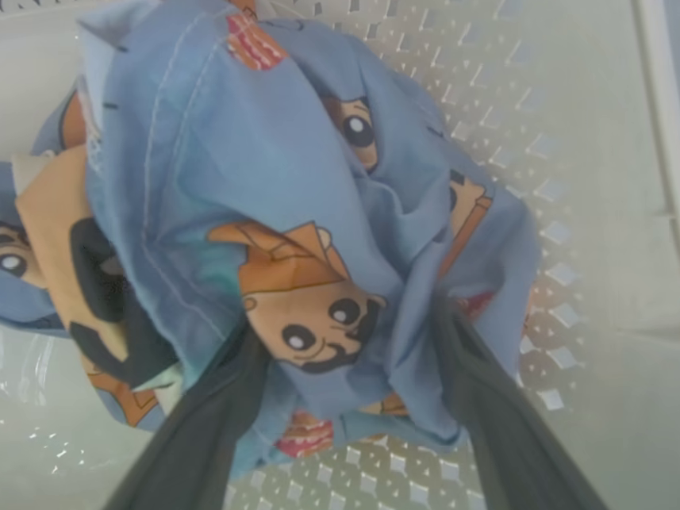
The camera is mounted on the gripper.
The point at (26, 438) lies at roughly 18 cm from the camera.
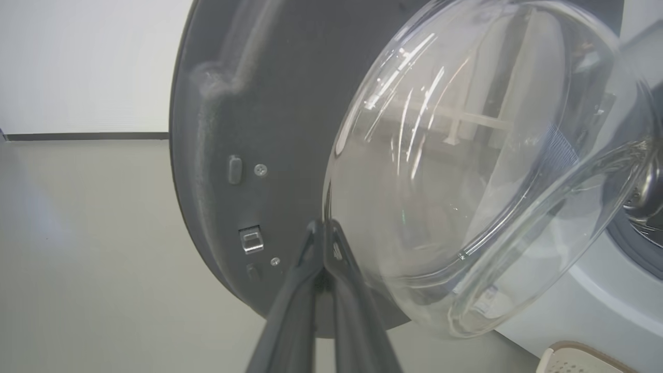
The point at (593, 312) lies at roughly 40 cm from the camera.
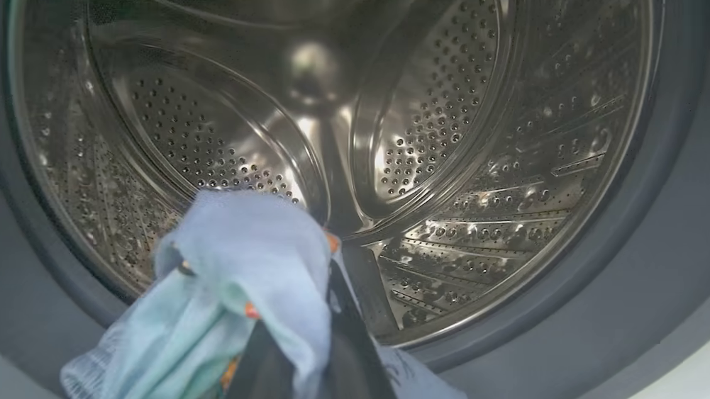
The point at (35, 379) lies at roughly 12 cm from the camera.
